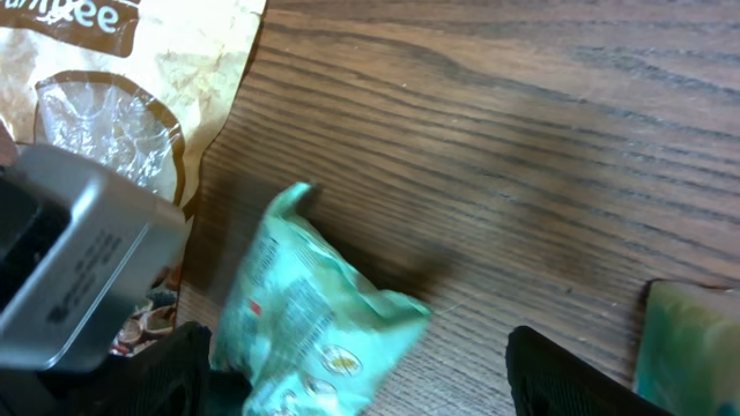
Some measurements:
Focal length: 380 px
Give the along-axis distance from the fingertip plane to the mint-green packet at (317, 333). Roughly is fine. 2 centimeters.
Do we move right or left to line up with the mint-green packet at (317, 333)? Left.
